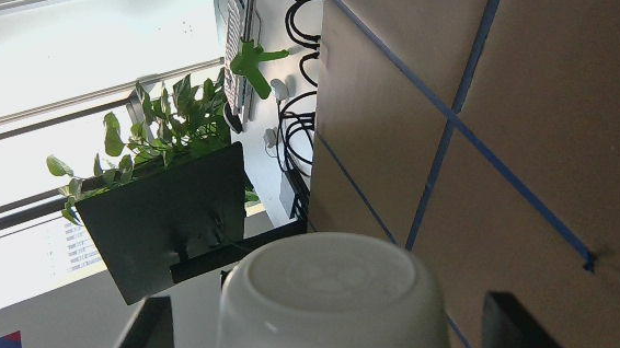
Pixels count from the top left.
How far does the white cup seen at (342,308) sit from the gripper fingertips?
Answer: around 4.1 centimeters
